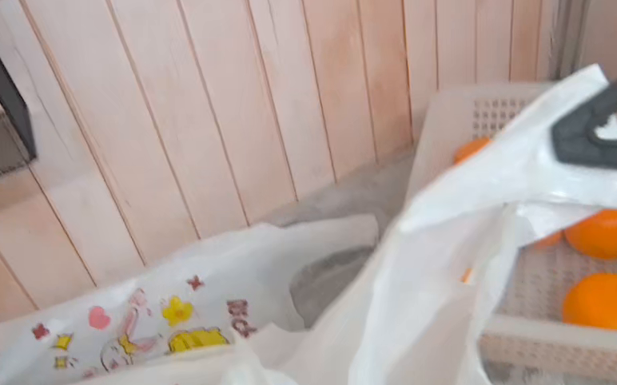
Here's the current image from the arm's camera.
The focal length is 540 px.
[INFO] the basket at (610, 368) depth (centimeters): 45.2
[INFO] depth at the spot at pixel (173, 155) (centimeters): 63.4
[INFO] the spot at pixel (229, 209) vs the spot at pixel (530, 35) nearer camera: spot at pixel (229, 209)
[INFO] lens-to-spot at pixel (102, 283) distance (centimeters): 64.8
